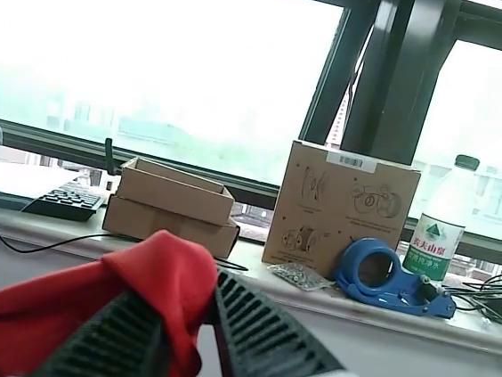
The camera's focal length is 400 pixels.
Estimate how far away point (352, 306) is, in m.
0.547
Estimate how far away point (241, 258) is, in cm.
61.2
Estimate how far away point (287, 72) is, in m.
0.837
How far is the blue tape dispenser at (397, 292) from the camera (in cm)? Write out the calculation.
Physical size ≈ 14.0 cm
Opposite edges: (344, 251), (427, 315)
Apparent size = √((427 - 344)² + (315 - 251)²) = 105 px
Depth = focal length × physical size / apparent size = 400 × 14.0 / 105 = 53.3 cm
